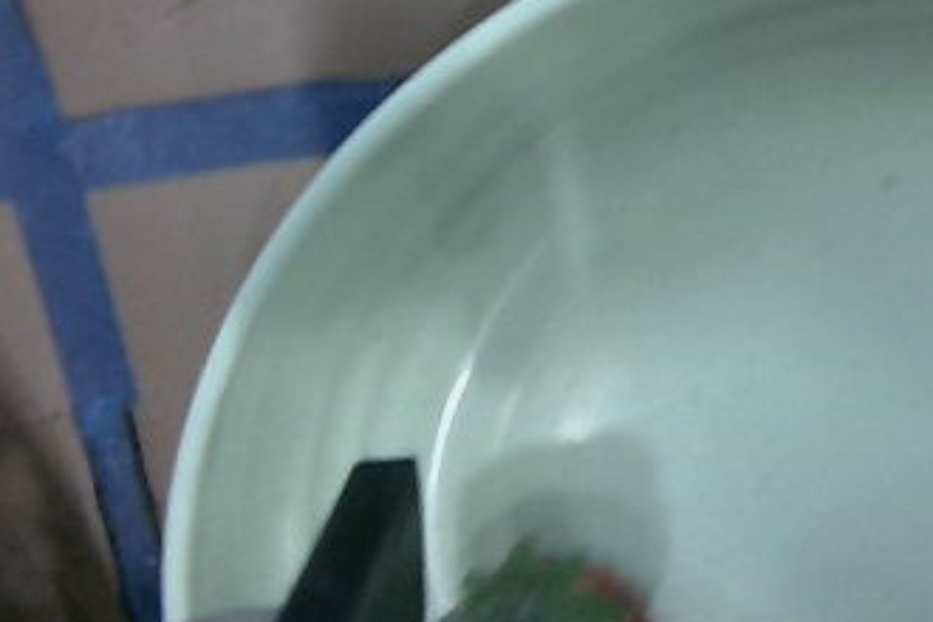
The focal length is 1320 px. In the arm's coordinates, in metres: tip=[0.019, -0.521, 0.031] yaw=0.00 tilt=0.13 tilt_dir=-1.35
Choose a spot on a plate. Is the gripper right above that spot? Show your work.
Plate: pixel (892, 188)
Going straight down, the gripper lands at: (735, 409)
Offset right in the picture ~ 0.020 m
Offset up in the picture ~ 0.032 m
Picture right, in the arm's axes = (cos(yaw), sin(yaw)) = (cos(0.00), sin(0.00)) = (1.000, 0.000)
Picture up, in the arm's axes = (-sin(yaw), cos(yaw)) = (0.000, 1.000)
Move = offset right * picture right + offset up * picture up = 0.020 * (1.000, 0.000) + 0.032 * (0.000, 1.000) = (0.020, 0.032) m
New position = tip + move = (0.019, -0.521) + (0.020, 0.032) = (0.039, -0.489) m
Distance to move = sqrt(0.020**2 + 0.032**2) = 0.038 m
Lined up (within 0.02 m)? 0.038 >= 0.02, so no
